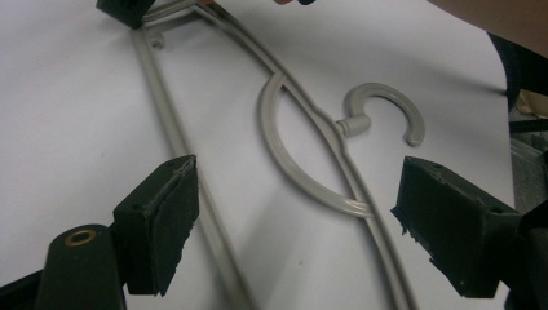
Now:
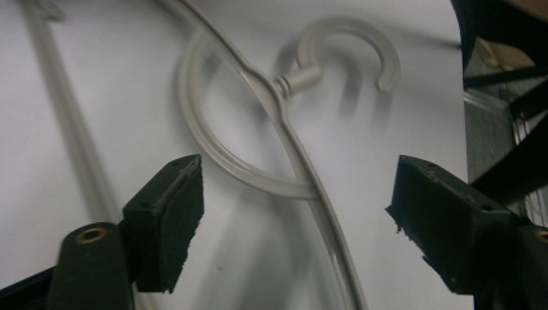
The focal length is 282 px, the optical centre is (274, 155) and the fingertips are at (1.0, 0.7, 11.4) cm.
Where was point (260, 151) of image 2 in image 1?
[329, 176]
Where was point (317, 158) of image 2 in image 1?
[374, 185]
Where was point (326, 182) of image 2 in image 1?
[380, 205]
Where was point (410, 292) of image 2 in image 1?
out of view
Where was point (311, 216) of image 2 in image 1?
[370, 232]
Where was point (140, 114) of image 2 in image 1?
[231, 134]
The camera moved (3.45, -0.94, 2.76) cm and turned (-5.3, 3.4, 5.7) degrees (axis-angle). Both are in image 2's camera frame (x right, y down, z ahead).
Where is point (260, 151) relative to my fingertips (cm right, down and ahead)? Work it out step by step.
In image 1: (329, 176)
Lens distortion: small
With the camera's turn undone = (329, 176) rotated by (5.3, -3.4, -5.7) degrees = (312, 145)
Shift in x = 312 − 260 = 52 px
Pixels from centre = 312 − 274 = 38 px
Depth = (focal length × move right − pixels from centre × move ahead) / shift = (282 × 3.45 − 38 × 2.76) / 52 = (972.9 − 104.88) / 52 = 868.02 / 52 = 16.7 cm
Right of the camera = (x − centre x) × depth / focal length = (260 − 274) × 16.7 / 282 = -0.8 cm
Down from the camera = (y − centre y) × depth / focal length = (151 − 155) × 16.7 / 282 = -0.2 cm
Offset = (right, down, depth) − fingertips = (-0.8, -0.2, 16.7) − (1.0, 0.7, 11.4) = (-1.8, -0.9, 5.3) cm
Is that point where the fingertips would close? no
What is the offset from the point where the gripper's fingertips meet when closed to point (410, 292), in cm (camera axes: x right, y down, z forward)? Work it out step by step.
In image 1: out of view, so can't triangulate
Estimated depth ≈ 14.4 cm
Right of the camera = (x − centre x) × depth / focal length = (410 − 274) × 14.4 / 282 = 6.9 cm
Down from the camera = (y − centre y) × depth / focal length = (292 − 155) × 14.4 / 282 = 7.0 cm
Offset = (right, down, depth) − fingertips = (6.9, 7.0, 14.4) − (1.0, 0.7, 11.4) = (5.9, 6.3, 3.0) cm
Is that point where the fingertips would close? no
